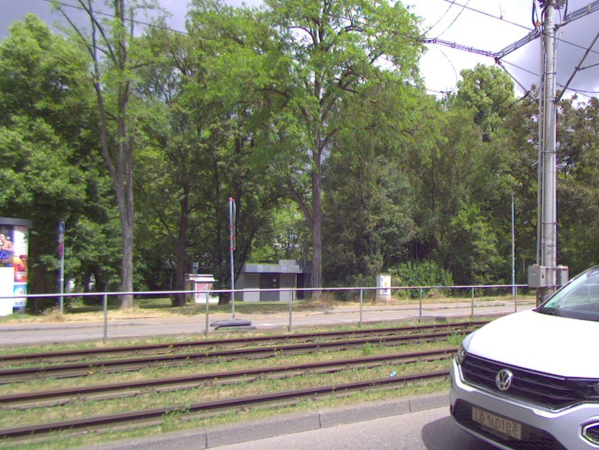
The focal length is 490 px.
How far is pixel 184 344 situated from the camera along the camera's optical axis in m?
9.96

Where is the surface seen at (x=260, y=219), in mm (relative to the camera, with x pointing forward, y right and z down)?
(30445, -2257, -272)

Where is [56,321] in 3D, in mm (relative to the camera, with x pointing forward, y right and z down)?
(17135, -7818, 3070)

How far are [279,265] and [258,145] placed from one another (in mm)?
29215

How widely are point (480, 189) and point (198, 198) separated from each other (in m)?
19.3

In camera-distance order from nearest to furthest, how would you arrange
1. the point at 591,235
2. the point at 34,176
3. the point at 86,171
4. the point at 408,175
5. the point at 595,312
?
the point at 595,312 < the point at 34,176 < the point at 86,171 < the point at 408,175 < the point at 591,235

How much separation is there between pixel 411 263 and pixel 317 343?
2087 centimetres

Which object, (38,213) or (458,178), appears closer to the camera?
(38,213)

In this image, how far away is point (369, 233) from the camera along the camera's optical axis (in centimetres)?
2601

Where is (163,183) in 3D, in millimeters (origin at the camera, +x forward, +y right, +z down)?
(27916, -7164, -2090)

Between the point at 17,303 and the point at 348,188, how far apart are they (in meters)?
15.5

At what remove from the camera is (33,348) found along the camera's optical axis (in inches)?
357

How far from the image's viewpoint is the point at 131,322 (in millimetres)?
15937

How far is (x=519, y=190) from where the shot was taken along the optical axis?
31.1m

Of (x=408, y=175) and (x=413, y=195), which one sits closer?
(x=413, y=195)

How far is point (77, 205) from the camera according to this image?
2538 centimetres

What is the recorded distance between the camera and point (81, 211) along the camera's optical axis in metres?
26.1

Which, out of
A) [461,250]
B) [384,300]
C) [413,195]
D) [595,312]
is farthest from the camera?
[413,195]

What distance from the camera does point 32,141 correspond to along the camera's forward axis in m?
25.1

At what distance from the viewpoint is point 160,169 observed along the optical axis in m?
27.7

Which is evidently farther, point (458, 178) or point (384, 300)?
point (458, 178)

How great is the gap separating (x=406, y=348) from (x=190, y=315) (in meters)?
10.2

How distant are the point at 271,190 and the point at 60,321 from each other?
1685cm
